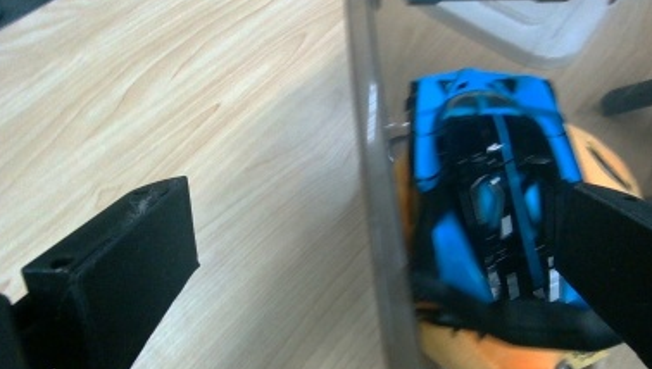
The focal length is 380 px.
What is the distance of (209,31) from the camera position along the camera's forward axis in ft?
1.061

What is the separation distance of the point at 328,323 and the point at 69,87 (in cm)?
27.0

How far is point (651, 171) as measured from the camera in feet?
0.877

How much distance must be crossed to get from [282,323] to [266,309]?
13 mm

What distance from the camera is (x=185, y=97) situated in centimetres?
29.6

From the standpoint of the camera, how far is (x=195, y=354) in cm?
22.4

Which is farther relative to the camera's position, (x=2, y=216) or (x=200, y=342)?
(x=2, y=216)

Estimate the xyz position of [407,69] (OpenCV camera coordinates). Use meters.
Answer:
(0.068, -0.095, 0.306)

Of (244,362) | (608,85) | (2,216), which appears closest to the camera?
(244,362)

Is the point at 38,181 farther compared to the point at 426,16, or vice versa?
the point at 426,16

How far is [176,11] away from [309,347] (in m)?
0.299

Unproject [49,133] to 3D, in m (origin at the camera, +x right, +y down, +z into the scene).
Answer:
(-0.206, -0.038, 0.284)

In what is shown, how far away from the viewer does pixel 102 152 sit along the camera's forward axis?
0.278 meters

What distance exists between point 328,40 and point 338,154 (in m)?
0.110

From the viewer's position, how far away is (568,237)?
0.276 ft

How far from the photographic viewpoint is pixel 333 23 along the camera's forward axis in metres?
0.326

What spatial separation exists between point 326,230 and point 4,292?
20.4cm

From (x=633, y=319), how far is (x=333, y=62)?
27.6cm

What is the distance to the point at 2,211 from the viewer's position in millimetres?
261

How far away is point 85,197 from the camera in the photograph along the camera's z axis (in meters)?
0.264

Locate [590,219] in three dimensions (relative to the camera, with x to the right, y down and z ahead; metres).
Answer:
(0.057, 0.008, 0.078)

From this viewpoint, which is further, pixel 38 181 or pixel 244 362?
pixel 38 181

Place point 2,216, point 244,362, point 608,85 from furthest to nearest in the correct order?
point 608,85 > point 2,216 > point 244,362
